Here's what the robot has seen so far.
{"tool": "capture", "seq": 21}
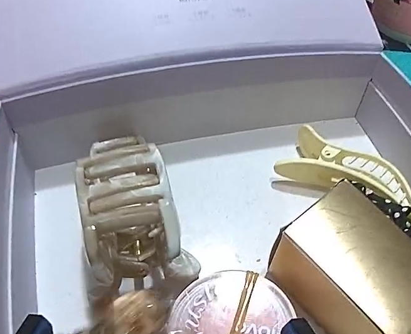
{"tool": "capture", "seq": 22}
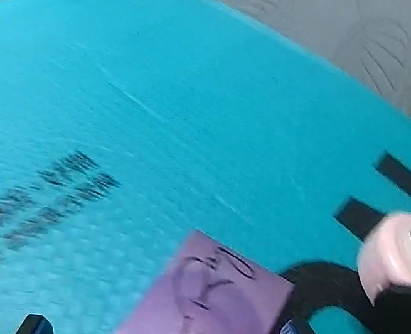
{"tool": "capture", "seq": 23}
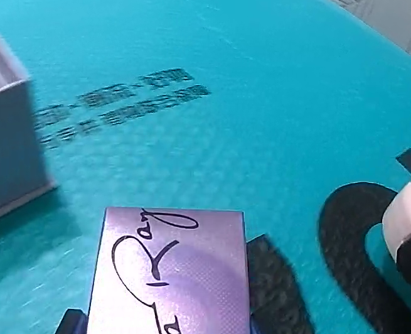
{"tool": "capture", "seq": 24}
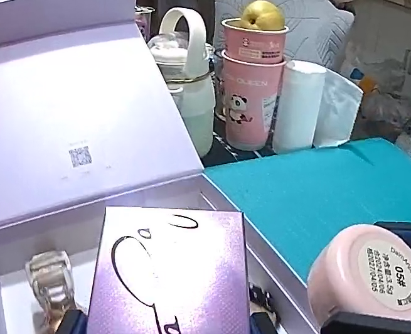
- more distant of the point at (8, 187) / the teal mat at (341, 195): The teal mat at (341, 195)
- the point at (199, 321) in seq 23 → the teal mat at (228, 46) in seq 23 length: 0.212m
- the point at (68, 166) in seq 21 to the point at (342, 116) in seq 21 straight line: 0.178m
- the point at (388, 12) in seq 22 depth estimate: 0.351m
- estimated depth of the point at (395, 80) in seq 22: 0.356m
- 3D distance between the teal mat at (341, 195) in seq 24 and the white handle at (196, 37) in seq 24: 0.251m
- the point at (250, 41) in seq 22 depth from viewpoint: 0.326m
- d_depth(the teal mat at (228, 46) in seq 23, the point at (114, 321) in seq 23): 0.168m
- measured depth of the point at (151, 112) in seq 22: 0.242m
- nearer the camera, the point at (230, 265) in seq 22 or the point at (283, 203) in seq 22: The point at (230, 265) in seq 22
